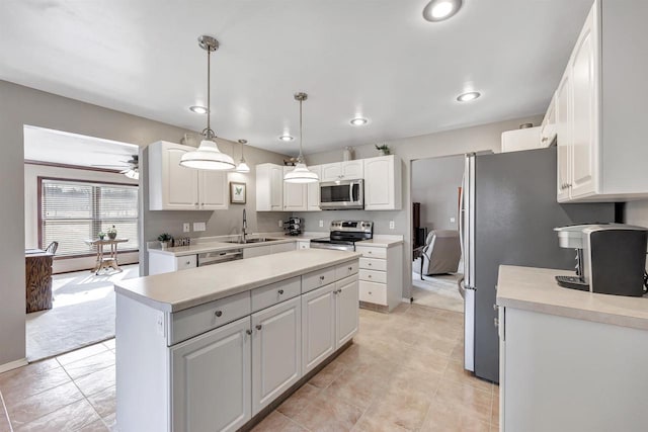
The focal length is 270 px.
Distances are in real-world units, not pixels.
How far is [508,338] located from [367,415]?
1.10m

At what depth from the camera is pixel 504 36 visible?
1.78m

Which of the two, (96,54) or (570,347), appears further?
(96,54)

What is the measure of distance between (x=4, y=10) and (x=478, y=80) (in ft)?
10.7

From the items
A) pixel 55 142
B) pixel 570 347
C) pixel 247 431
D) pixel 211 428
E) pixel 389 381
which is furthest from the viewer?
pixel 55 142

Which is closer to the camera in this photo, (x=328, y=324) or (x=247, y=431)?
(x=247, y=431)

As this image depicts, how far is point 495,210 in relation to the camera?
2.11m

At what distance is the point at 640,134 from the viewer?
3.39 feet

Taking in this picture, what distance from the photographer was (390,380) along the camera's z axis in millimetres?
2193

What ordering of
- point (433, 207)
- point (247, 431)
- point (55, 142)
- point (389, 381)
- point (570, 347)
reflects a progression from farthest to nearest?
point (433, 207), point (55, 142), point (389, 381), point (247, 431), point (570, 347)

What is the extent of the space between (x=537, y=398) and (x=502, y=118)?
3.15 m

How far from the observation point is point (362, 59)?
2.05m

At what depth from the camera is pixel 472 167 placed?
2207 millimetres

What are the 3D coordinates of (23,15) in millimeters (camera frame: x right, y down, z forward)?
(-1735, -1159, 1574)

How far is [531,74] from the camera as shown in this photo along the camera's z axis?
2.26 meters

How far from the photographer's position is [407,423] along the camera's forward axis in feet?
5.74

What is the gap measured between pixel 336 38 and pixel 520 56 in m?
1.37

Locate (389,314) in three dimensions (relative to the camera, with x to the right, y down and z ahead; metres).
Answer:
(0.88, 1.32, 3.65)

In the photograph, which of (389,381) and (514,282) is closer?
(514,282)

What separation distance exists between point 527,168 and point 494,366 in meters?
1.54

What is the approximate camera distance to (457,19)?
5.32 feet

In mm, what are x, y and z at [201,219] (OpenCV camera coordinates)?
(-1757, 44, 3922)

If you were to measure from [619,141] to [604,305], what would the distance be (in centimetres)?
66
